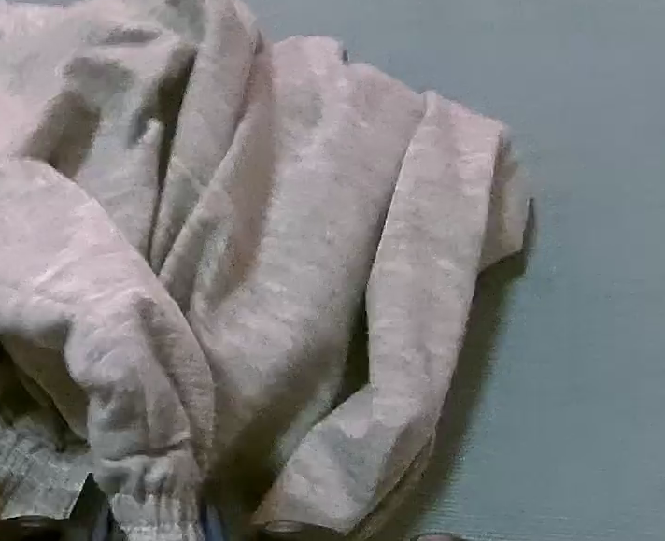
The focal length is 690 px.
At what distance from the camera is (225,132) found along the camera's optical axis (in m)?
0.167

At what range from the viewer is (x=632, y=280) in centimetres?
21.3

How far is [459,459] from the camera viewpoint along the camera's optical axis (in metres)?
0.189

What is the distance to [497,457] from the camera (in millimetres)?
188

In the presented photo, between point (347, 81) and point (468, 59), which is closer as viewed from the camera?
point (347, 81)

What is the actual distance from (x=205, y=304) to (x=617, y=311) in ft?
0.433

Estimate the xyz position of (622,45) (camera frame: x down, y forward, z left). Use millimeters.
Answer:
(-97, 273, -130)

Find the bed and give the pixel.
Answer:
[650,252]

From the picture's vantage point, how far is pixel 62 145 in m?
0.157

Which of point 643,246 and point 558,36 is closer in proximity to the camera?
point 643,246

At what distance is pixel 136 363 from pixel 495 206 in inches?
4.67

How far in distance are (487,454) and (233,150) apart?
107mm

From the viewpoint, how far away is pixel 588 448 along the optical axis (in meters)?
0.185

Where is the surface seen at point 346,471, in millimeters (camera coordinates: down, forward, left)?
(44, 150, -4)

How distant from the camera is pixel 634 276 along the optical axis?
0.214 metres

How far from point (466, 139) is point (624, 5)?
0.536 feet

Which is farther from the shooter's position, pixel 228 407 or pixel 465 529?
pixel 465 529

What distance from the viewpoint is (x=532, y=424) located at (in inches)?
7.55
